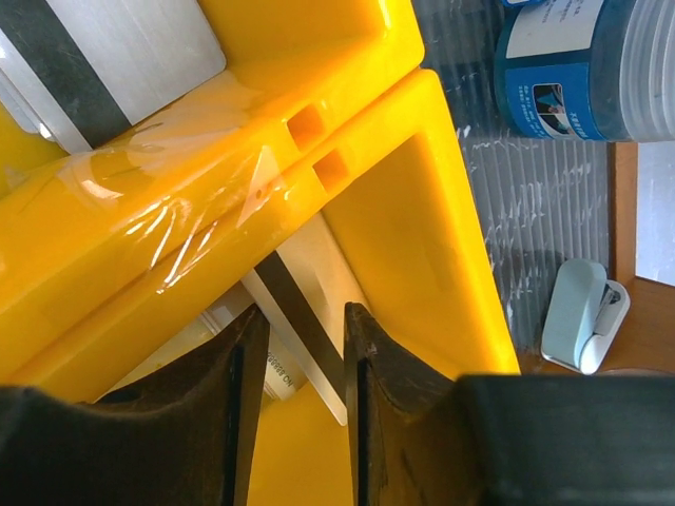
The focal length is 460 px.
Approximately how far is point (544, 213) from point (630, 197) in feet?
0.266

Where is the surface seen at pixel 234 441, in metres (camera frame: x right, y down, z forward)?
(-0.023, 0.043, 0.102)

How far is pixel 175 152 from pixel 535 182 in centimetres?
22.8

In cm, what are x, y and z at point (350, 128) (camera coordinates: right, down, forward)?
(0.3, -2.5, 9.3)

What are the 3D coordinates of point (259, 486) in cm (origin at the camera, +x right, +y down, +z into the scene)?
(-2.8, 8.3, 16.0)

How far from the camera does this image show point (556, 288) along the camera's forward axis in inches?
11.16

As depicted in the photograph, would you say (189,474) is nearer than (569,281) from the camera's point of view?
Yes

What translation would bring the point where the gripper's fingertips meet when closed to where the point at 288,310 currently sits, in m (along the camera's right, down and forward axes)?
(-0.006, 0.001, 0.013)

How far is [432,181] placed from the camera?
0.112m

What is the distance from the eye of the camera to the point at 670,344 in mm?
281

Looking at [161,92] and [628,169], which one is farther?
[628,169]

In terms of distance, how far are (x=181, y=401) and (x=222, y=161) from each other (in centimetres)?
4.1

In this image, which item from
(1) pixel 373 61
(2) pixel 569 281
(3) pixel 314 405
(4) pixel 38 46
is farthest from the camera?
(2) pixel 569 281

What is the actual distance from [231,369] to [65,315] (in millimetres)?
36

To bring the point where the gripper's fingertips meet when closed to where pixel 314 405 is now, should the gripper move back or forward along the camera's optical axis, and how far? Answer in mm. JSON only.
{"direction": "forward", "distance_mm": 31}

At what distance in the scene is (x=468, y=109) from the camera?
0.218m

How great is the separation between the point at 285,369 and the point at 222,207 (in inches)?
4.36

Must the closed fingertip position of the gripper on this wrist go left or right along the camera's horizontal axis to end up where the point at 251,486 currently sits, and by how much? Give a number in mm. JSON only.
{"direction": "left", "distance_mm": 19}

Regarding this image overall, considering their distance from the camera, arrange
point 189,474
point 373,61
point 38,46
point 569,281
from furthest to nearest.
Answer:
1. point 569,281
2. point 38,46
3. point 373,61
4. point 189,474

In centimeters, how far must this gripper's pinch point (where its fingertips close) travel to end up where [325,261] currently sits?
2.8

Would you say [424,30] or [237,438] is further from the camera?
[424,30]

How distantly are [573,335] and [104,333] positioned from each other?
26.7 centimetres

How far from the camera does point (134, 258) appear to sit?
0.255 feet

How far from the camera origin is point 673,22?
0.150 meters

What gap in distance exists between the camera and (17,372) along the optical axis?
0.074 meters

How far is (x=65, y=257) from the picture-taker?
7.3 cm

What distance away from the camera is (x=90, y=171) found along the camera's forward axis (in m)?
0.102
